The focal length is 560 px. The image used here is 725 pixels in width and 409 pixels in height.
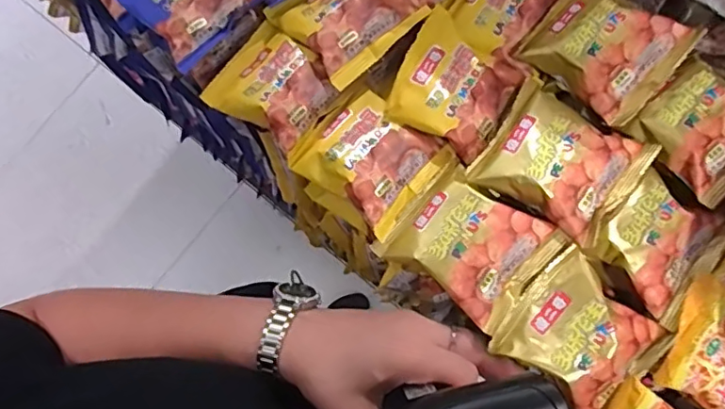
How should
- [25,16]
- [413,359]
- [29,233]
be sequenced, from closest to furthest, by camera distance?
[413,359], [29,233], [25,16]

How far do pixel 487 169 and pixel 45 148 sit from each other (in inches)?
61.94

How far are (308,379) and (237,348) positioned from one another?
53 mm

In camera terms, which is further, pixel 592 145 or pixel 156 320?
pixel 156 320

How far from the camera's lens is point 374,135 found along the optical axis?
383 mm

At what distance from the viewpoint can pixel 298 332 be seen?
0.368 m

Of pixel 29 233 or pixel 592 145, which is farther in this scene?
pixel 29 233

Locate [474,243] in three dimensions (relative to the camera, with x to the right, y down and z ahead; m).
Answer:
(0.071, 0.025, 0.356)

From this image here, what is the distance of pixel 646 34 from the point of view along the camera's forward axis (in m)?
0.365

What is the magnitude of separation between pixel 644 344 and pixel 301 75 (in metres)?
0.283

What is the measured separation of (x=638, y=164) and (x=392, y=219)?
0.164 m

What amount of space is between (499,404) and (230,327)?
0.611 feet

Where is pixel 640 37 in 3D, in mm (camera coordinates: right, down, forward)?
(182, -109, 365)

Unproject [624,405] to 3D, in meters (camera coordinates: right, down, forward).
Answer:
(0.159, 0.122, 0.339)

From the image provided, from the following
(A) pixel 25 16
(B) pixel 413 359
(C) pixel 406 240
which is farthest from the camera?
(A) pixel 25 16

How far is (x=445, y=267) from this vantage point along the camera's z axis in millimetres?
355

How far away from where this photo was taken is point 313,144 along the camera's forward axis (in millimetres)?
382

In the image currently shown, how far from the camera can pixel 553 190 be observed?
0.352m

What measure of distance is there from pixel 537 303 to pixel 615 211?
3.15 inches

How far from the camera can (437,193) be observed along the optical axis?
37.5 centimetres

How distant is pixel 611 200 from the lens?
0.357 m

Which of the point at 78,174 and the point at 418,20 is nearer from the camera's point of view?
the point at 418,20

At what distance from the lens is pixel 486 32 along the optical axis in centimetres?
40.0
